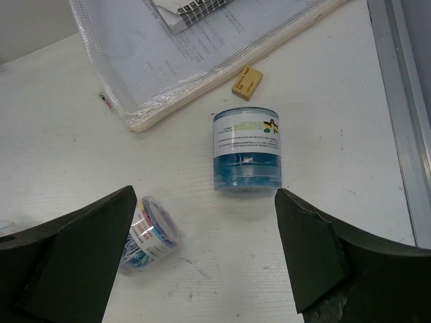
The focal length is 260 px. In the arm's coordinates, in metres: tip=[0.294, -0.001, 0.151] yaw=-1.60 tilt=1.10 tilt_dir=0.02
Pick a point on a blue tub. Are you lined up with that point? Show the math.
Blue tub: pixel (246, 149)
Going straight down, the gripper lands at: (222, 207)
Offset right in the picture ~ 0.025 m
Offset up in the picture ~ 0.046 m
Picture right, in the arm's axes = (cos(yaw), sin(yaw)) = (cos(-1.60), sin(-1.60)) = (-0.029, -1.000)
Picture up, in the arm's axes = (-sin(yaw), cos(yaw)) = (1.000, -0.029)
Move = offset right * picture right + offset up * picture up = 0.025 * (-0.029, -1.000) + 0.046 * (1.000, -0.029) = (0.045, -0.026) m
New position = tip + move = (0.294, -0.001) + (0.045, -0.026) = (0.339, -0.027) m
Distance to move = sqrt(0.045**2 + (-0.026)**2) = 0.052 m
Lined up (within 0.02 m)? 0.052 >= 0.02, so no
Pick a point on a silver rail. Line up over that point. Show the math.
Silver rail: pixel (398, 101)
Going straight down, the gripper lands at: (222, 207)
Offset right in the picture ~ 0.194 m
Offset up in the picture ~ 0.114 m
Picture right, in the arm's axes = (cos(yaw), sin(yaw)) = (cos(-1.60), sin(-1.60)) = (-0.029, -1.000)
Picture up, in the arm's axes = (-sin(yaw), cos(yaw)) = (1.000, -0.029)
Move = offset right * picture right + offset up * picture up = 0.194 * (-0.029, -1.000) + 0.114 * (1.000, -0.029) = (0.108, -0.197) m
New position = tip + move = (0.294, -0.001) + (0.108, -0.197) = (0.402, -0.198) m
Distance to move = sqrt(0.108**2 + (-0.197)**2) = 0.225 m
Lined up before moving (within 0.02 m)? 0.225 >= 0.02, so no
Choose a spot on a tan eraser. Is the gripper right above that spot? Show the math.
Tan eraser: pixel (247, 82)
Going straight down, the gripper lands at: (222, 207)
Offset right in the picture ~ 0.029 m
Offset up in the picture ~ 0.136 m
Picture right, in the arm's axes = (cos(yaw), sin(yaw)) = (cos(-1.60), sin(-1.60)) = (-0.029, -1.000)
Picture up, in the arm's axes = (-sin(yaw), cos(yaw)) = (1.000, -0.029)
Move = offset right * picture right + offset up * picture up = 0.029 * (-0.029, -1.000) + 0.136 * (1.000, -0.029) = (0.135, -0.033) m
New position = tip + move = (0.294, -0.001) + (0.135, -0.033) = (0.429, -0.034) m
Distance to move = sqrt(0.135**2 + (-0.033)**2) = 0.139 m
Lined up (within 0.02 m)? 0.139 >= 0.02, so no
